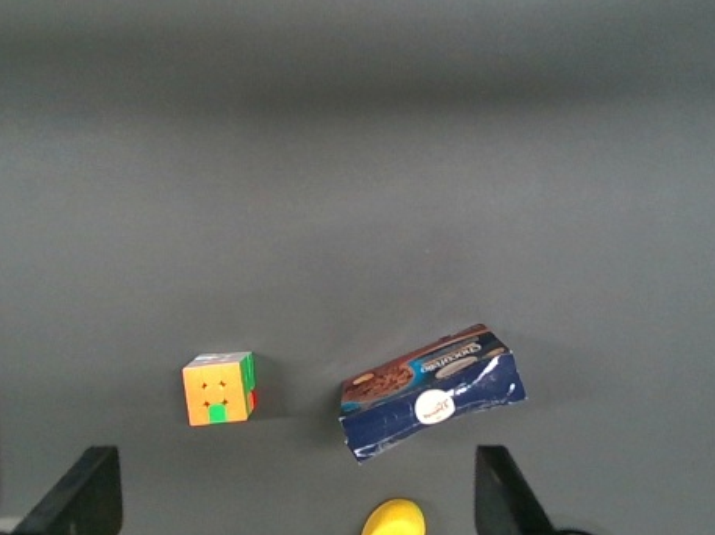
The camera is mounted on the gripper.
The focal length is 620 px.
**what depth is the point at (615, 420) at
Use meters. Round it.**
I'd say 0.64 meters.

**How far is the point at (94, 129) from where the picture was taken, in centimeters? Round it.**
I'd say 61 centimeters.

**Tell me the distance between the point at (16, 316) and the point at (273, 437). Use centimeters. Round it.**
29 centimeters

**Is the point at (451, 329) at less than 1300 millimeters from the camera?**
yes

